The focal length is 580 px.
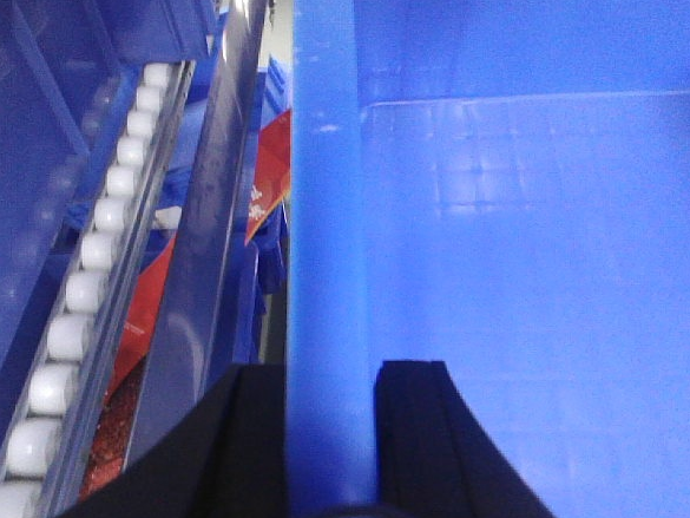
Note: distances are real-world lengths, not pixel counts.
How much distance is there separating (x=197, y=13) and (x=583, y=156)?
36.5 cm

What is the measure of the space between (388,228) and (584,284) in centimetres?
9.7

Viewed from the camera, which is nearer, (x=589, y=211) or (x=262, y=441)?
(x=262, y=441)

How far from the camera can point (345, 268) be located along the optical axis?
12.6 centimetres

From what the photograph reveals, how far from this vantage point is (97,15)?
1.516 feet

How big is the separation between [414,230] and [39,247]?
24.2cm

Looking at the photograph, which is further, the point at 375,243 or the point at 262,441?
the point at 375,243

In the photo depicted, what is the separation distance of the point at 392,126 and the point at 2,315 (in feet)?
0.804

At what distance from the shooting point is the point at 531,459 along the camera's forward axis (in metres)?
0.252

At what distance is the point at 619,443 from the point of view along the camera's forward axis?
0.839 ft

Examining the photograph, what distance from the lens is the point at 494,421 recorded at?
10.12 inches

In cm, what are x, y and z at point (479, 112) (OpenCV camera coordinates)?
(7.5, -8.2, 32.5)

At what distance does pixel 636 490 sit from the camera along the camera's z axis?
248 millimetres

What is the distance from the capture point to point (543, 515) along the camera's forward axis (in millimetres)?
73

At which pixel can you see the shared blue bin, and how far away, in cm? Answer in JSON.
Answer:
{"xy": [328, 210], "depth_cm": 13.6}

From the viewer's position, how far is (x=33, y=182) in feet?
1.238

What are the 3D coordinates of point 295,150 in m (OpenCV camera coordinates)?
(-0.013, -0.028, 0.150)
